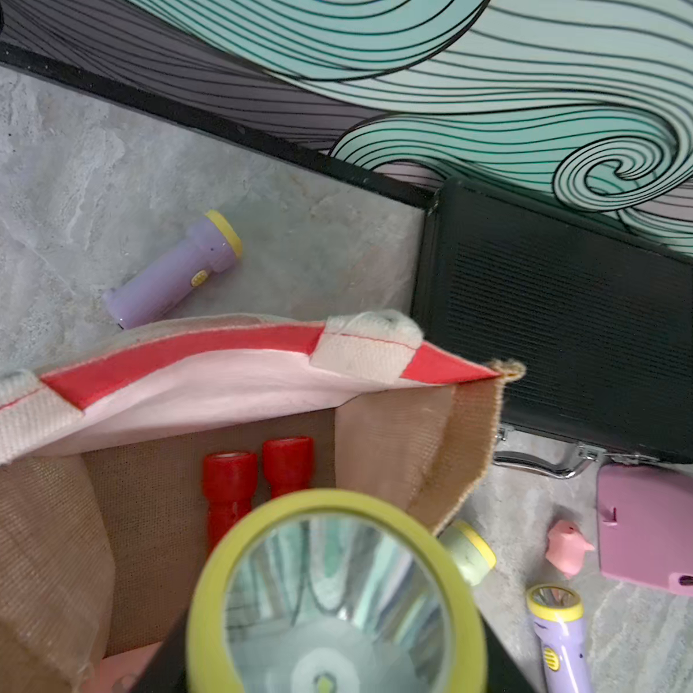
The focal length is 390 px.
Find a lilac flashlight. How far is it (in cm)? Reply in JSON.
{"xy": [206, 253], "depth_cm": 33.7}
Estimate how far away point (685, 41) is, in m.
0.28
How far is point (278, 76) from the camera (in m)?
0.37
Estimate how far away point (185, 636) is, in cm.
6.6
